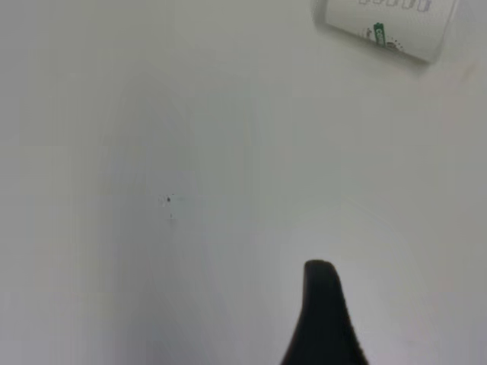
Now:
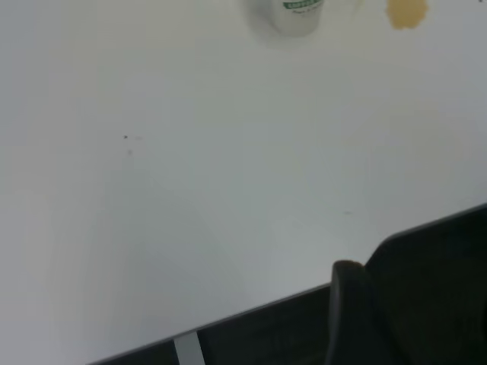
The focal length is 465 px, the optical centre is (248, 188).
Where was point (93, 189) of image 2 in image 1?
[124, 258]
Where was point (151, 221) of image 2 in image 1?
[185, 310]
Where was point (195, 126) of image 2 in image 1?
[248, 198]
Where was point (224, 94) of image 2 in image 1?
[288, 163]
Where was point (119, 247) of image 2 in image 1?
[145, 336]
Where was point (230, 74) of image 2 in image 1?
[298, 137]
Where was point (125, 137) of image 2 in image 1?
[167, 197]
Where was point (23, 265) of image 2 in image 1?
[38, 339]
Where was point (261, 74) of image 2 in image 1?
[334, 144]
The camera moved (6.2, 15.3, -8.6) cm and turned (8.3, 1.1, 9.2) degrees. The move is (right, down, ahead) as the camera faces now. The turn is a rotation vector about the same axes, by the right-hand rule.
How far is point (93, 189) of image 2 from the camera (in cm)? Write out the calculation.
Match in image 1: (124, 258)
Lens distortion: small
Without the rotation = (124, 258) rotated by (-8.3, -1.1, -9.2) degrees = (129, 350)
Shift in y = 350 - 189 = 161 px
Pixels from centre = 350 - 188 = 162 px
Depth = (focal length × move down - pixels from centre × move ahead) / shift = (465 × 15.3 - 162 × (-8.6)) / 161 = (7114.5 - (-1393.2)) / 161 = 8507.7 / 161 = 52.8 cm
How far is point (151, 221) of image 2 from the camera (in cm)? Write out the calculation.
Match in image 1: (185, 310)
Lens distortion: small
Without the rotation = (185, 310) rotated by (-8.3, -1.1, -9.2) degrees = (199, 395)
Shift in y = 395 - 221 = 174 px
Pixels from centre = 395 - 188 = 207 px
Depth = (focal length × move down - pixels from centre × move ahead) / shift = (465 × 15.3 - 207 × (-8.6)) / 174 = (7114.5 - (-1780.2)) / 174 = 8894.7 / 174 = 51.1 cm
